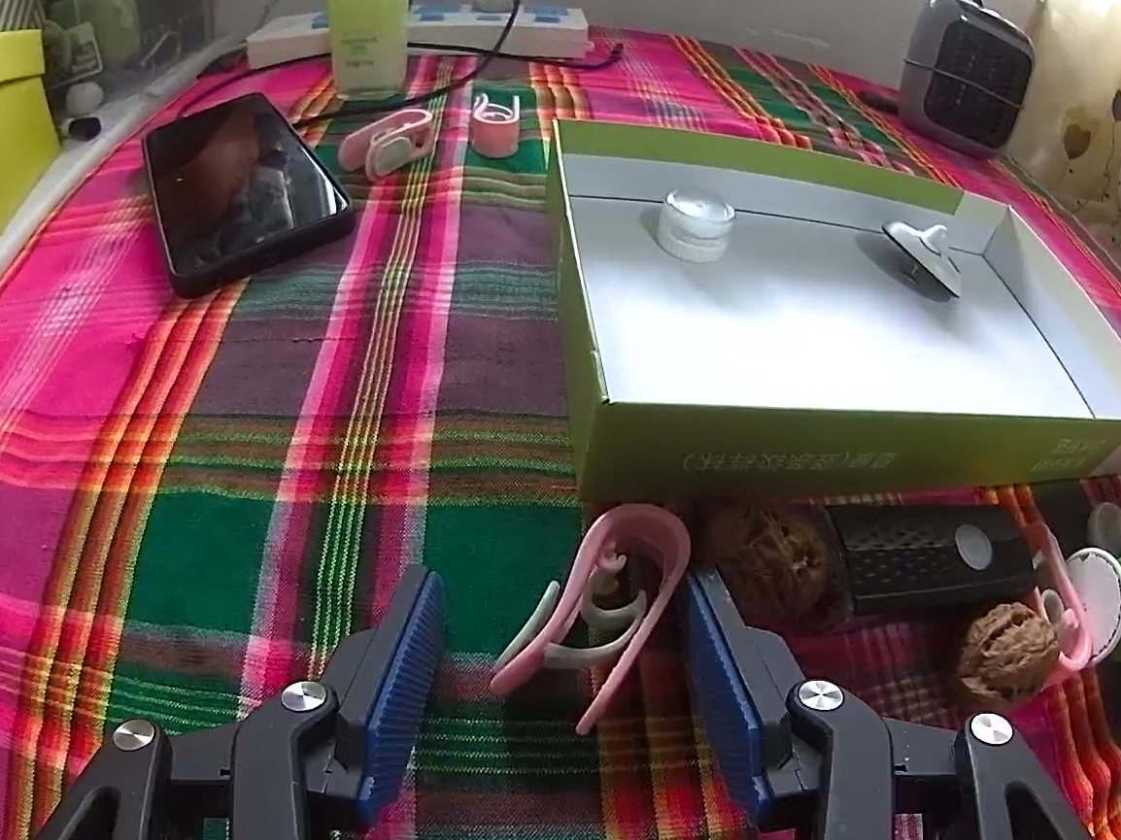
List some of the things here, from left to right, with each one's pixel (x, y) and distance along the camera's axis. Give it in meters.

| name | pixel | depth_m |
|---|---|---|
| black smartphone | [236, 192] | 0.205 |
| pink plastic clip | [380, 149] | 0.221 |
| pink plastic clip | [495, 128] | 0.241 |
| white power strip | [557, 32] | 0.353 |
| pink plastic clip | [657, 532] | 0.122 |
| black rectangular device | [898, 559] | 0.117 |
| white suction hook | [927, 248] | 0.205 |

